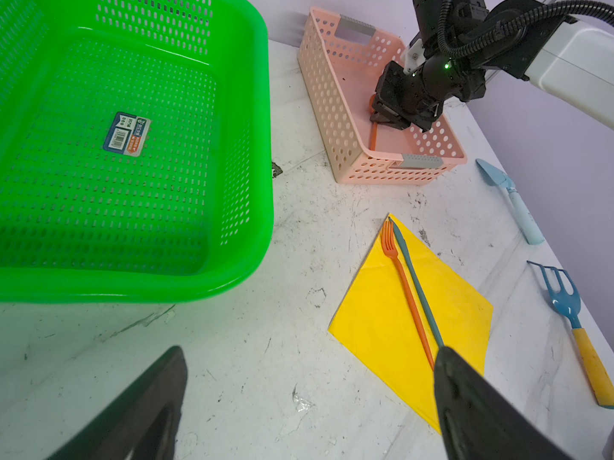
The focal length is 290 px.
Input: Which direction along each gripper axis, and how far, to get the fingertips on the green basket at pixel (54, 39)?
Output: Left by 295mm, then up by 94mm, then forward by 318mm
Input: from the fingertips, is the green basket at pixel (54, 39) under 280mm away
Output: No
